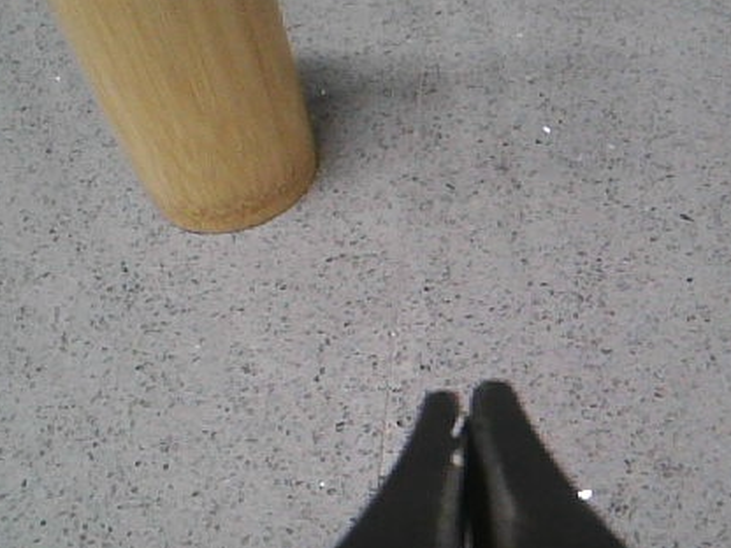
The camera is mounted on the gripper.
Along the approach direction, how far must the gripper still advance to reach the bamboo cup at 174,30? 20 cm
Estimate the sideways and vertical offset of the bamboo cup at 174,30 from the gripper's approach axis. Left 10 cm, up 3 cm
